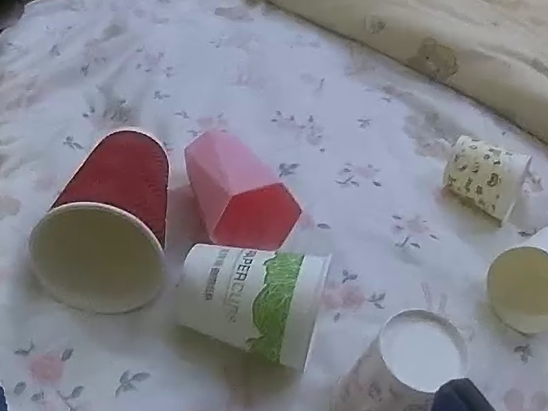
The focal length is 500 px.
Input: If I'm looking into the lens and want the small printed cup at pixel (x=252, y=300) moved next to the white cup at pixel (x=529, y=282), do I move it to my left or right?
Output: left
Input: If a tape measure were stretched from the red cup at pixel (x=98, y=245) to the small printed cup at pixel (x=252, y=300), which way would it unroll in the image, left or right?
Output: right
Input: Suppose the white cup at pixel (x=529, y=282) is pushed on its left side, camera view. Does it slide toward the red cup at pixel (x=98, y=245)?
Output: no
